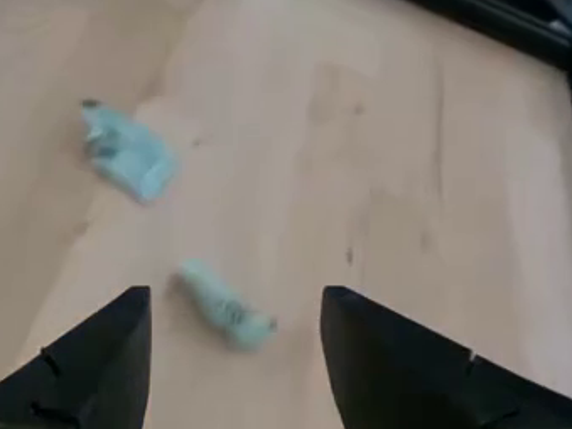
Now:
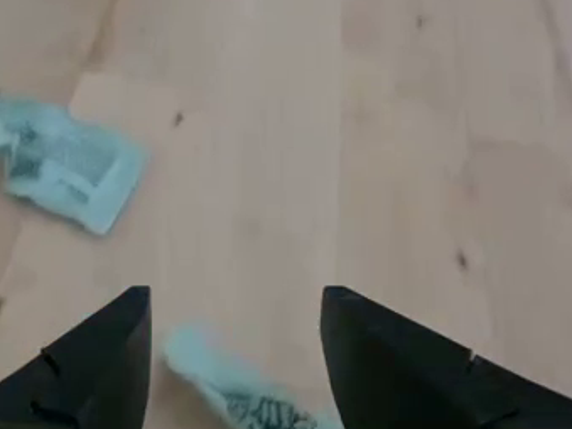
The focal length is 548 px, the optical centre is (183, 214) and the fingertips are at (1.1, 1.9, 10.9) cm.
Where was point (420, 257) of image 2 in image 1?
[326, 250]
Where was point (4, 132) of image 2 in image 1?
[99, 128]
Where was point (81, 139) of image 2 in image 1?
[142, 142]
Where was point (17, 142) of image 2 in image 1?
[105, 136]
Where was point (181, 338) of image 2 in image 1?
[187, 263]
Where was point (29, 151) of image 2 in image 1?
[110, 143]
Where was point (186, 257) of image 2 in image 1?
[193, 224]
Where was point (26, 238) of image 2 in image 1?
[101, 195]
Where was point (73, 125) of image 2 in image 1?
[138, 133]
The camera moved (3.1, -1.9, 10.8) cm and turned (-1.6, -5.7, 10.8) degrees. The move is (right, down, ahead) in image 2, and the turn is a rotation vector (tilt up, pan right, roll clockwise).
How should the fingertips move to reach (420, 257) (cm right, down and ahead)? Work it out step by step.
In image 1: (326, 250)
Lens distortion: small
With the camera's turn undone = (326, 250) rotated by (1.6, 5.7, -10.8) degrees = (388, 202)
Parallax in y = 202 - 257 = -55 px
Pixels from centre = 202 - 214 = -12 px
Depth = (focal length * move down - pixels from centre * move ahead) / parallax = (548 * (-1.9) - (-12) * 10.8) / (-55) = (-1041.2 - (-129.6)) / (-55) = -911.6 / (-55) = 16.6 cm
Right of the camera = (x - centre x) * depth / focal length = (420 - 183) * 16.6 / 548 = 7.2 cm
Down from the camera = (y - centre y) * depth / focal length = (257 - 214) * 16.6 / 548 = 1.3 cm
From the fingertips = (right, down, depth) - fingertips = (7.2, 1.3, 16.6) - (1.1, 1.9, 10.9) = (6.1, -0.6, 5.7) cm
Would closing now pinch that exact spot? no
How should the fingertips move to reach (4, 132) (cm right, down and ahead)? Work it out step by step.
In image 1: (99, 128)
Lens distortion: small
With the camera's turn undone = (99, 128) rotated by (1.6, 5.7, -10.8) degrees = (138, 125)
Parallax in x = 138 - 4 = 134 px
Pixels from centre = 138 - 183 = -45 px
Depth = (focal length * move right - pixels from centre * move ahead) / parallax = (548 * 3.1 - (-45) * 10.8) / 134 = (1698.8 - (-486)) / 134 = 2184.8 / 134 = 16.3 cm
Right of the camera = (x - centre x) * depth / focal length = (4 - 183) * 16.3 / 548 = -5.3 cm
Down from the camera = (y - centre y) * depth / focal length = (132 - 214) * 16.3 / 548 = -2.4 cm
From the fingertips = (right, down, depth) - fingertips = (-5.3, -2.4, 16.3) - (1.1, 1.9, 10.9) = (-6.4, -4.3, 5.4) cm
Would closing now pinch that exact spot? no
